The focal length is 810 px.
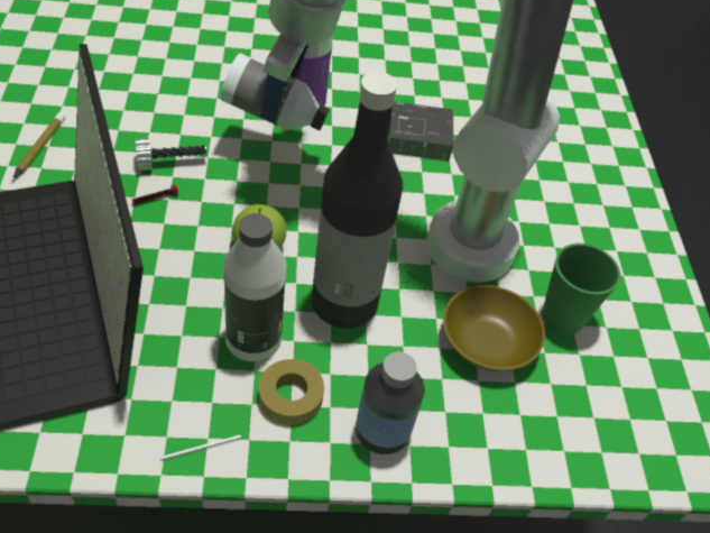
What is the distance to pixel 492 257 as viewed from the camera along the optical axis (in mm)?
926

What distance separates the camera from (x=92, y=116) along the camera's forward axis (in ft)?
2.59

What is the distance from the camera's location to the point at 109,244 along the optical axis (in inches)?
29.86

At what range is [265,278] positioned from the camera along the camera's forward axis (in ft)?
2.46

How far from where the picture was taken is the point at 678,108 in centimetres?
233.4

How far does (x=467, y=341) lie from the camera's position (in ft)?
2.90

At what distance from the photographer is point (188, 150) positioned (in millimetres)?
1002

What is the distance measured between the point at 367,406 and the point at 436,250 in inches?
10.09

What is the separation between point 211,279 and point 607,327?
17.83 inches

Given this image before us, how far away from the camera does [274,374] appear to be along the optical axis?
81.4 centimetres

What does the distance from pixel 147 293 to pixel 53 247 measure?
11.8cm

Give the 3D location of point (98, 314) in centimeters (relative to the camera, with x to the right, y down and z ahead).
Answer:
(-26.8, 5.0, 84.6)

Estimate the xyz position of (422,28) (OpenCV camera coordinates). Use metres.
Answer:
(0.105, -0.372, 1.267)

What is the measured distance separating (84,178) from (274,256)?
0.27 m

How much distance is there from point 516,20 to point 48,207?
1.843 feet

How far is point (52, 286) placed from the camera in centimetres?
86.2

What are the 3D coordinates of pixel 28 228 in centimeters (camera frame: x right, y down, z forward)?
(-36.6, -4.3, 90.9)
